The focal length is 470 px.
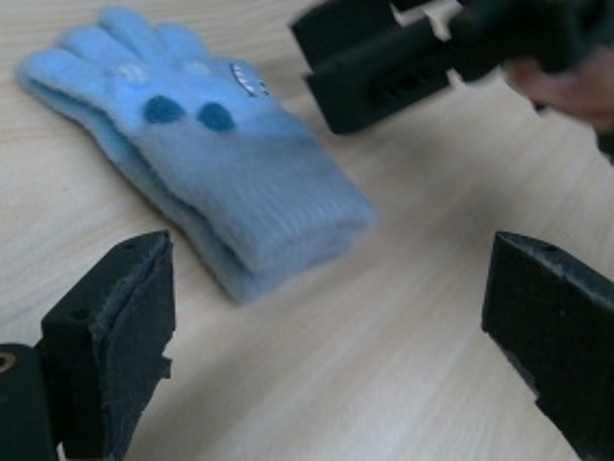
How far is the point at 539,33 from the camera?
0.396 feet

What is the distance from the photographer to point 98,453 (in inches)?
2.70

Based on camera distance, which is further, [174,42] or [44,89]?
[174,42]

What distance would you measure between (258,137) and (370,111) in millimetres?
49

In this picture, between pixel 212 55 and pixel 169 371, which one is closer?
pixel 169 371

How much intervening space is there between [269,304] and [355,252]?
0.05 metres

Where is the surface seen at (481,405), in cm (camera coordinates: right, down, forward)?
(6.6, 6.7, 18.1)

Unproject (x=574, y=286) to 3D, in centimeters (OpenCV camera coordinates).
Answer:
(4.3, 0.9, 7.8)

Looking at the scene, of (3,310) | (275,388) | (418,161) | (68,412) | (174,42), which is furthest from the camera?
(418,161)

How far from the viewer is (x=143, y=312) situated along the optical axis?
0.265 ft

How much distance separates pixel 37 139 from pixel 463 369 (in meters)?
0.18

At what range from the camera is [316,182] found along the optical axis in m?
0.17

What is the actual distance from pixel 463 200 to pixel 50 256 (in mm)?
199

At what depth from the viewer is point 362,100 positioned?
14.2 cm

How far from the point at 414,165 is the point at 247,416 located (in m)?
0.16

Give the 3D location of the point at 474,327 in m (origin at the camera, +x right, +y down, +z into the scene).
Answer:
(0.071, 0.042, 0.203)

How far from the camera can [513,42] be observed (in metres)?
0.12

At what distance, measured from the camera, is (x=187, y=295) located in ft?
0.50

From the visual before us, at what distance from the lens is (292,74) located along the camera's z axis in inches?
9.71

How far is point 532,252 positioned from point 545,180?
249 millimetres

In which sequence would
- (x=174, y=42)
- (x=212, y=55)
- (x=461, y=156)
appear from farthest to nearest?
(x=461, y=156) > (x=212, y=55) > (x=174, y=42)

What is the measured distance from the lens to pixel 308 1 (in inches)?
11.76

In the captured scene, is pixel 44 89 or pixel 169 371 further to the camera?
pixel 44 89
